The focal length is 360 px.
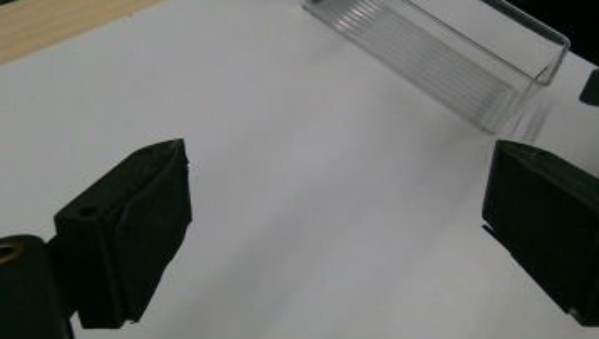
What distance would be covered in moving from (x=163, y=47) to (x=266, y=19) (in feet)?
0.38

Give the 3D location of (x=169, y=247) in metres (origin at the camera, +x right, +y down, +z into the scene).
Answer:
(-0.031, 0.019, 0.088)

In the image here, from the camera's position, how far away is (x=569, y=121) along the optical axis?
390mm

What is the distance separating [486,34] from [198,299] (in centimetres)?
40.9

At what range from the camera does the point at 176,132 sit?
0.944 feet

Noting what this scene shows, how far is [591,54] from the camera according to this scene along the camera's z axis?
1.569ft

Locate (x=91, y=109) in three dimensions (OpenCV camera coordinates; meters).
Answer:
(-0.162, -0.047, 0.285)

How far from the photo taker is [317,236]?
0.26 meters

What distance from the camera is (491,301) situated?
26.0 centimetres

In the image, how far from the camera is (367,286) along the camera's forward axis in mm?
250

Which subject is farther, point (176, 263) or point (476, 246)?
point (476, 246)

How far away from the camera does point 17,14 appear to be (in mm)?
350

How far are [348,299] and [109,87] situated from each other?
9.85 inches

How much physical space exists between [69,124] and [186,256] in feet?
0.46

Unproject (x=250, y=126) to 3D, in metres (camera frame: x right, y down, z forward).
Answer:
(-0.041, -0.037, 0.304)

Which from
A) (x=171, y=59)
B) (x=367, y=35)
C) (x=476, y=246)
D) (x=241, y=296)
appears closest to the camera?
(x=241, y=296)

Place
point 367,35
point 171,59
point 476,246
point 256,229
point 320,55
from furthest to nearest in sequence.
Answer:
1. point 367,35
2. point 320,55
3. point 171,59
4. point 476,246
5. point 256,229

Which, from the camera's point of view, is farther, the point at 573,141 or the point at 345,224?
the point at 573,141

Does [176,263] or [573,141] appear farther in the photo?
[573,141]

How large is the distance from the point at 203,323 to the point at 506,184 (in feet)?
0.63

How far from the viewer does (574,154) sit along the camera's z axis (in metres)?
0.36

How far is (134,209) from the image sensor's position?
0.07 meters

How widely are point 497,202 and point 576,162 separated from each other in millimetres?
356
